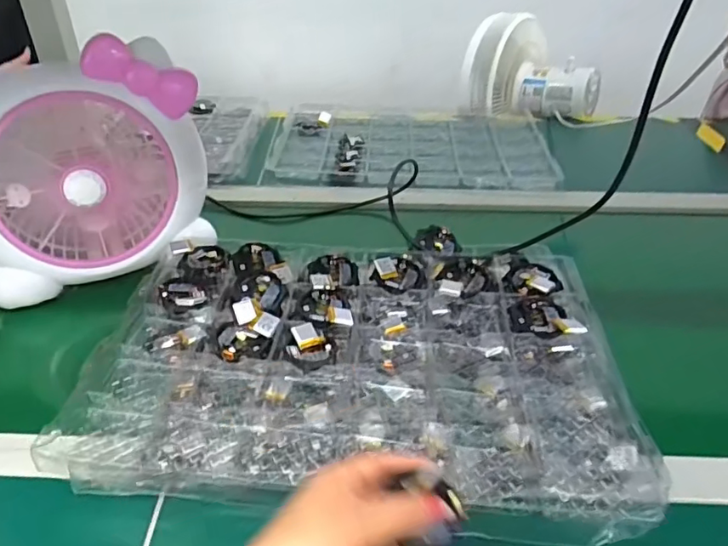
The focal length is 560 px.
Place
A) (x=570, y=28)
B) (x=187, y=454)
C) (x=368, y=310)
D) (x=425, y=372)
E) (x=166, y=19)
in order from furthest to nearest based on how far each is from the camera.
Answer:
(x=166, y=19), (x=570, y=28), (x=368, y=310), (x=425, y=372), (x=187, y=454)

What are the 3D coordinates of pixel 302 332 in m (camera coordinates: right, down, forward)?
(-0.057, 0.055, 0.510)

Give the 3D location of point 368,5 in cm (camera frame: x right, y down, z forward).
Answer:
(1.4, -92.8, 194.7)

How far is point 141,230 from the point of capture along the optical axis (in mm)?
695

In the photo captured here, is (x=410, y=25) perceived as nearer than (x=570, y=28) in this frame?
No

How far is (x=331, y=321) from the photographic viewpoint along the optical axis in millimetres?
524

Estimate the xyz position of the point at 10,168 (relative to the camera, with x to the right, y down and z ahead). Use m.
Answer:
(-0.392, -0.116, 0.601)

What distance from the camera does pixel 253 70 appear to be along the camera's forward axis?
7.286ft

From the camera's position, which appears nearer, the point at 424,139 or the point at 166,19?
the point at 424,139

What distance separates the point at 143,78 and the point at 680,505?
0.610m

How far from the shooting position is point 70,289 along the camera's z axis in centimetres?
62.3

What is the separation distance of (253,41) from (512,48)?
52.25 inches

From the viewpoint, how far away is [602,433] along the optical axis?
43.9 centimetres

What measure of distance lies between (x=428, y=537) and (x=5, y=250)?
51.0 cm

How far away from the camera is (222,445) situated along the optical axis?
43.5 cm

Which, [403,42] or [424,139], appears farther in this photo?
[403,42]

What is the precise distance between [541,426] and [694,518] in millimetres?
124

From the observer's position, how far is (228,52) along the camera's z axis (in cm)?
221.8

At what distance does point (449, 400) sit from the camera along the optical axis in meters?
0.488

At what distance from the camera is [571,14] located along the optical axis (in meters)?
1.334

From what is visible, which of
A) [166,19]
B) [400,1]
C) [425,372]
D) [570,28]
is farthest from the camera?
[166,19]

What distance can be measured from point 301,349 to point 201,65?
205.2 cm

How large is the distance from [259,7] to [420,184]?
160.5 centimetres
